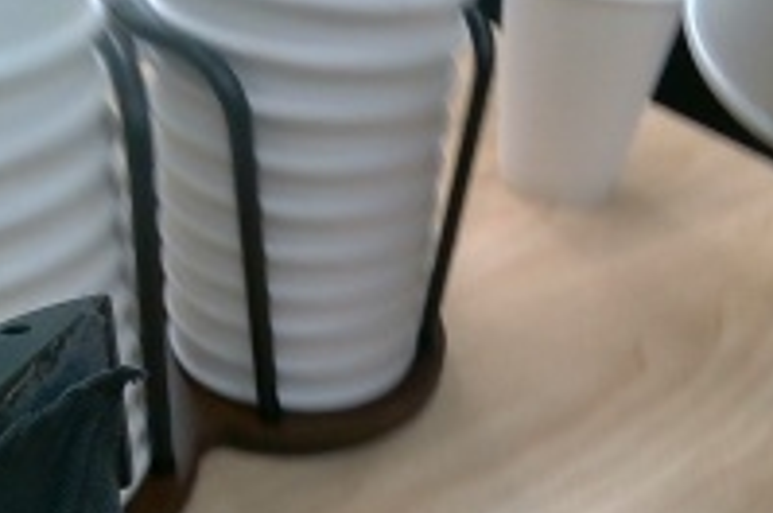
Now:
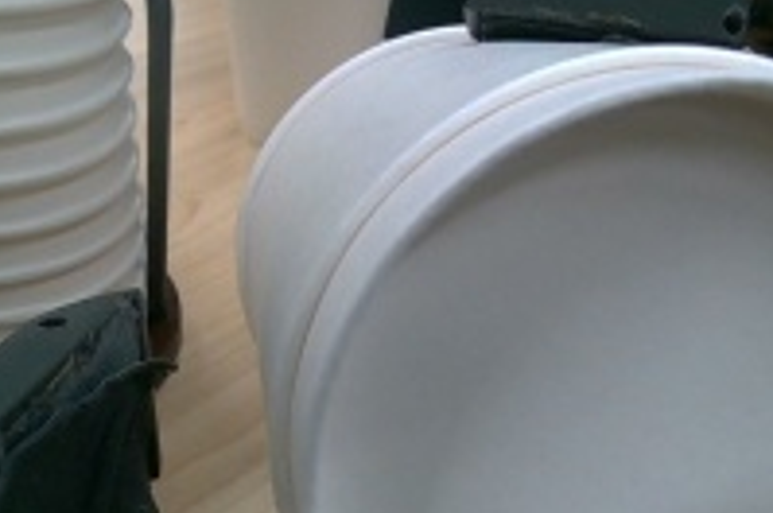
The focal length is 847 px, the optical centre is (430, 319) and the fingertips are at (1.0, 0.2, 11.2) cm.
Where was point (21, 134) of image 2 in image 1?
[355, 176]
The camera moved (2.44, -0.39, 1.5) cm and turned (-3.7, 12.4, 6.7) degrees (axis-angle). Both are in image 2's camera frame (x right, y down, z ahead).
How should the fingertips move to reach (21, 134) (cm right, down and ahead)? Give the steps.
Same point in image 1: (355, 176)
Lens distortion: small
With the camera's turn undone = (355, 176) rotated by (3.7, -12.4, -6.7) degrees = (141, 132)
Disparity in x = 141 - 21 = 120 px
Pixels from centre = 141 - 430 = -289 px
Depth = (focal length * move right - pixels from centre * move ahead) / disparity = (847 * 2.44 - (-289) * 1.5) / 120 = (2066.68 - (-433.5)) / 120 = 2500.18 / 120 = 20.8 cm
Right of the camera = (x - centre x) * depth / focal length = (21 - 430) * 20.8 / 847 = -10.0 cm
Down from the camera = (y - centre y) * depth / focal length = (134 - 319) * 20.8 / 847 = -4.5 cm
Offset = (right, down, depth) - fingertips = (-10.0, -4.5, 20.8) - (1.0, 0.2, 11.2) = (-11.0, -4.7, 9.6) cm
Would the fingertips close on that exact spot? no
